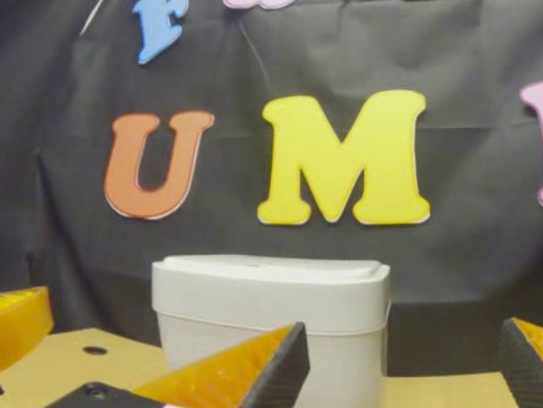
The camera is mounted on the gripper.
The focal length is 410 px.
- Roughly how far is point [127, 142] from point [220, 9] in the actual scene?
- Estimated: 484 millimeters.
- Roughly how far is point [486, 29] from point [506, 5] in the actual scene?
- Estimated: 92 millimeters.
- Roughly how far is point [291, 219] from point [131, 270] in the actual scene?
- Estimated: 449 millimeters.
